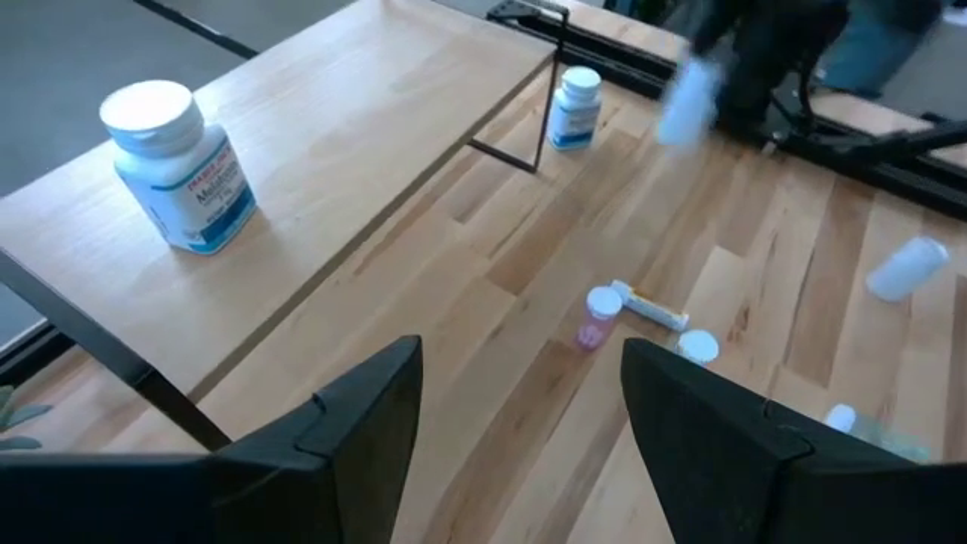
Query: To widen the gripper's gap from the pink vial @ (602, 295), is a move to the left or to the right needed?
Result: left
Query: Toward the round cap @ (697, 342): does the white bottle @ (176, 163) go closer to the camera or farther from the camera?
Result: farther
Query: The pink vial @ (602, 295) is fixed in place. Closer to the camera or farther from it: which way does the white bottle @ (176, 163) have to go to reach it?
Result: farther
